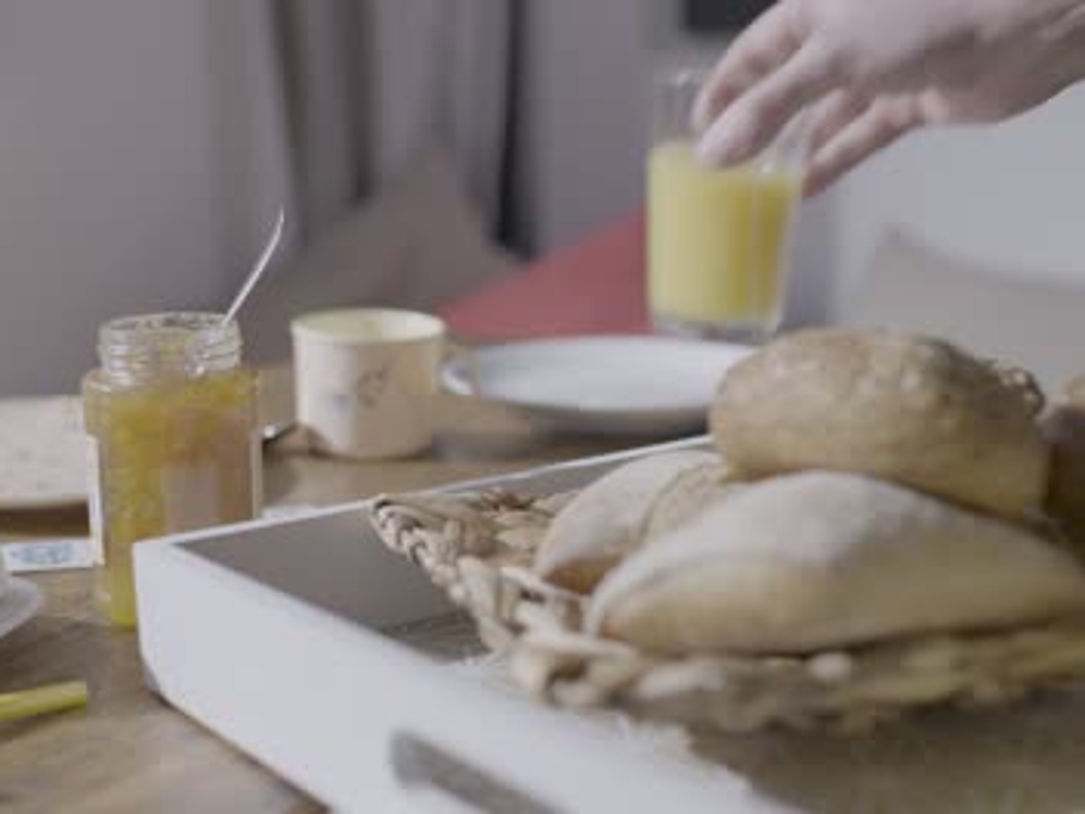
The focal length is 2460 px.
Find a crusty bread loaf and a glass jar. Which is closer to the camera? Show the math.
Crusty bread loaf: pixel (886, 417), depth ≈ 73.2 cm
Glass jar: pixel (167, 439), depth ≈ 91.2 cm
Depths: 73.2 < 91.2
Closer to the camera: crusty bread loaf
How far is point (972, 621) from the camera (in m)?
0.719
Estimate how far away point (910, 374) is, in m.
0.737
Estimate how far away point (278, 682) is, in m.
0.788
